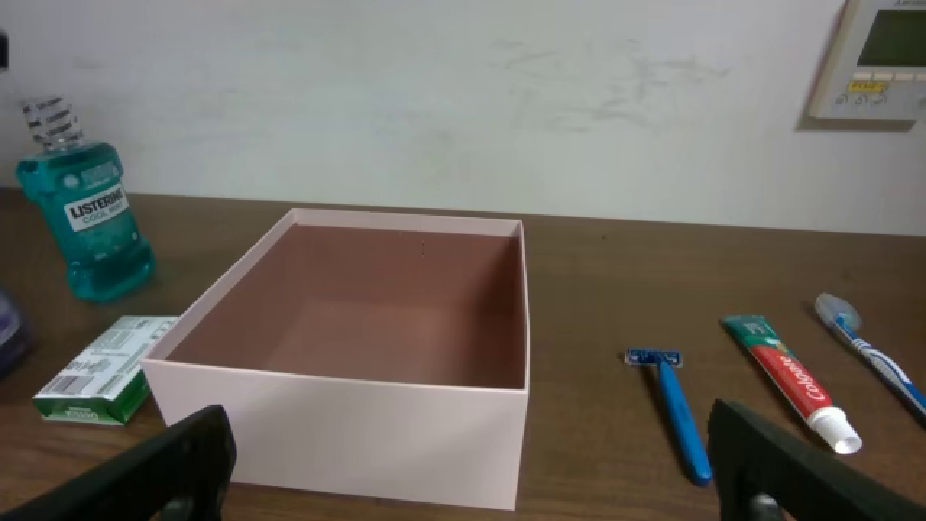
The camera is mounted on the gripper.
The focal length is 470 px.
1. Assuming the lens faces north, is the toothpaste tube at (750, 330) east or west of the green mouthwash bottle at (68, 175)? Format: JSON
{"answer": "east"}
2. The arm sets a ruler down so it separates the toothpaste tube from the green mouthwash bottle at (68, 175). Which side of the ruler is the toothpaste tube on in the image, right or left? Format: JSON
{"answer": "right"}
